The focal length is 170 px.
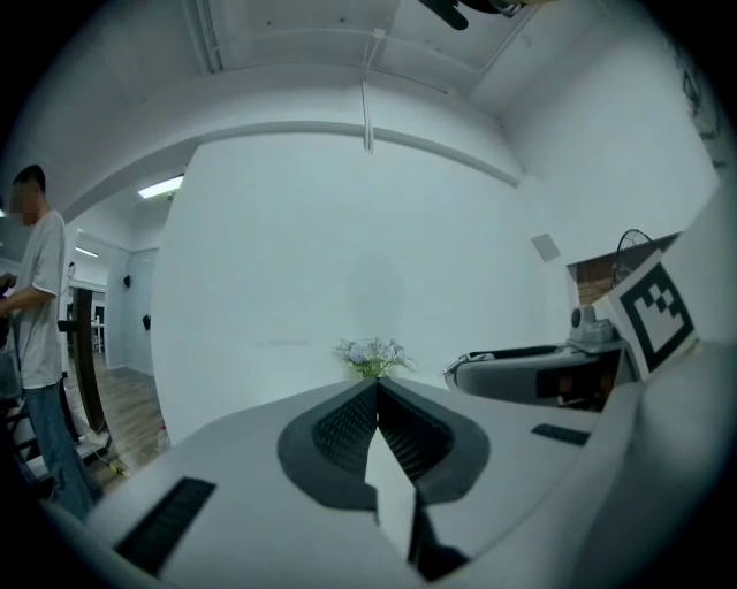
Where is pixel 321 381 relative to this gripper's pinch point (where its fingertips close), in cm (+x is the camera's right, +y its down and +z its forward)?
(-19.1, 27.9, 49.1)

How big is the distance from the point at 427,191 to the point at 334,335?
0.849 m

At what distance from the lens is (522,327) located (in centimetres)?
85.5

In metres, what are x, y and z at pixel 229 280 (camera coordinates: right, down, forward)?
(-0.559, -0.053, 0.580)

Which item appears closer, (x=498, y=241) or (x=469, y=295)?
(x=469, y=295)

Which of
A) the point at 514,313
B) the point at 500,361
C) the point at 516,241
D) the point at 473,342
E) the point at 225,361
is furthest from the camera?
the point at 516,241

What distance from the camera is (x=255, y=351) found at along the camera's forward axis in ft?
1.863

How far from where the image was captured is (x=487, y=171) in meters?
0.996

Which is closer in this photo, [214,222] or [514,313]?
[214,222]

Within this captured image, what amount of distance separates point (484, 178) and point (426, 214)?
0.695 meters

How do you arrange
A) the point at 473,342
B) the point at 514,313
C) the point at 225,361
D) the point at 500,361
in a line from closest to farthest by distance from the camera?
the point at 500,361 → the point at 225,361 → the point at 473,342 → the point at 514,313

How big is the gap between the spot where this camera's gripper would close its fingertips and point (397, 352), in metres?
0.497

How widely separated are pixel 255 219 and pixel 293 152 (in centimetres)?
42.3

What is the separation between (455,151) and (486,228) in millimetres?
564

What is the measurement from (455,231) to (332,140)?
82.7cm

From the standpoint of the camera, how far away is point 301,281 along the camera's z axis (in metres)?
0.637

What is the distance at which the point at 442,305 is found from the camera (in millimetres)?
747

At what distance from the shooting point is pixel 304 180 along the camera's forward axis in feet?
2.276

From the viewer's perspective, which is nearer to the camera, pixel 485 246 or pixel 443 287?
pixel 443 287

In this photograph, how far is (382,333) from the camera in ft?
2.213

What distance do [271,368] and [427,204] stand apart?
3.357 ft

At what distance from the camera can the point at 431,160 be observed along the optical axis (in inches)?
34.51

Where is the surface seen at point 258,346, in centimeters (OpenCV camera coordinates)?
(-42.1, 20.2, 57.3)

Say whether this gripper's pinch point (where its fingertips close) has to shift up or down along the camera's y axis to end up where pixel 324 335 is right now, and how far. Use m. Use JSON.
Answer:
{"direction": "down", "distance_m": 0.104}

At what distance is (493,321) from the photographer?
0.804m

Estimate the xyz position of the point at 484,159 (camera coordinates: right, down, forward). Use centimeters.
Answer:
(82.6, -97.8, 94.4)

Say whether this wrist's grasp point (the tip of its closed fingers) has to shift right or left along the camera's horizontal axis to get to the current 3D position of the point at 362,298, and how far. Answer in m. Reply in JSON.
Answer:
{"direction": "left", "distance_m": 0.041}
